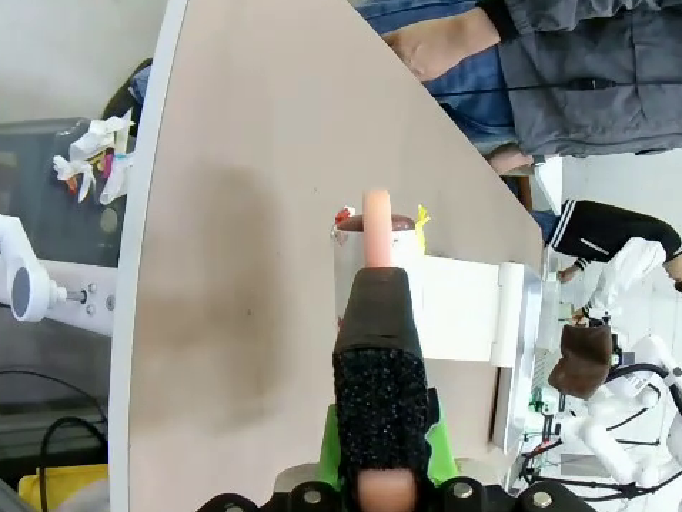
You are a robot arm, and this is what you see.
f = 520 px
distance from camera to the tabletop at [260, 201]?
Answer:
11.2 inches
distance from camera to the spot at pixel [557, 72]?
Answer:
25.7 inches
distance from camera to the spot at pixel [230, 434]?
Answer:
10.6 inches
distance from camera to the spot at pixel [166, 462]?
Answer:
9.0 inches
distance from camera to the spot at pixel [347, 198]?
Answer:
14.5 inches
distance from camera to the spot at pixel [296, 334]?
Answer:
12.7 inches
